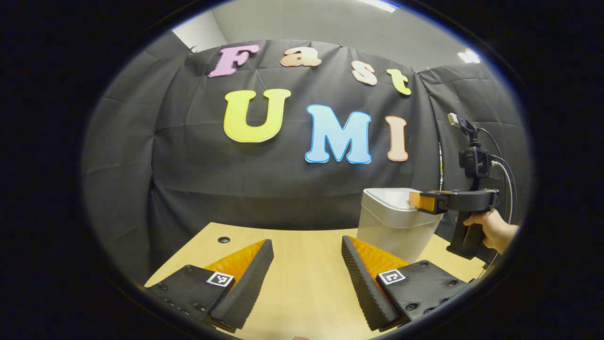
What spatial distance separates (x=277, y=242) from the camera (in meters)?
0.61

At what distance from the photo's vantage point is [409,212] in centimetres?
27.4

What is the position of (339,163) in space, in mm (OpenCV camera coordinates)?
(196, -69, 758)

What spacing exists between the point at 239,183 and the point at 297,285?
594mm

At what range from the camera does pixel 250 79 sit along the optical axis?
2.240ft

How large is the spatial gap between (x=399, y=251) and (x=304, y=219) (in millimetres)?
548

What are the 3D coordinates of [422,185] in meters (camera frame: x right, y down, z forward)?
(0.860, 0.085, 0.823)

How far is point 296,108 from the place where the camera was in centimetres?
72.1

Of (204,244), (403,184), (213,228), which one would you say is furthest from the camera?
(403,184)

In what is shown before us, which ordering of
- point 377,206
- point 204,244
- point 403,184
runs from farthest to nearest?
point 403,184
point 204,244
point 377,206

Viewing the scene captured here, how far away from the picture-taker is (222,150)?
705 millimetres

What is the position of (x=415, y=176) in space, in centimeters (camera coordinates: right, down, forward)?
(77.6, 0.8, 81.6)

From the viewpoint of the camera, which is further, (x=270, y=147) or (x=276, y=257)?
(x=270, y=147)

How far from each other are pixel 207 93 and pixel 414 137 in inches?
54.66

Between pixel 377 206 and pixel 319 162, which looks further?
pixel 319 162

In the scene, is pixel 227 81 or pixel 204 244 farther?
pixel 227 81

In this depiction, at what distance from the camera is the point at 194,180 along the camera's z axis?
0.71 m

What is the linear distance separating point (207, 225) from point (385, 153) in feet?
3.69

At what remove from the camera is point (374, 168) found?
0.78 meters

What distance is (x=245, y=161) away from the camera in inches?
28.38

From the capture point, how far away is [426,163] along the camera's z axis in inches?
32.04

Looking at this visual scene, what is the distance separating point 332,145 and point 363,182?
286mm

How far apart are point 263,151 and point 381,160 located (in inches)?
26.01
